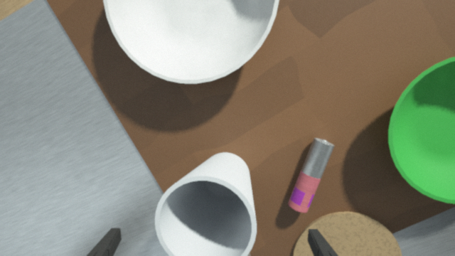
Query: Give the straight-line distance between the cup near x=209, y=210 and the tool tip.
Result: Close to 9.8 centimetres.
Query: Question for the scene: gripper goes 20 centimetres ahead in its facing direction — is the battery near x=311, y=175 still beyond it? Reply YES or NO.
Result: NO
Query: Where does the battery near x=311, y=175 sit laterally compared with the fingertips?
Result: I'd say 8.0 centimetres right.
Query: Is pixel x=122, y=212 less than 10 centimetres away from the gripper tips or not? Reply YES or NO.
Result: NO
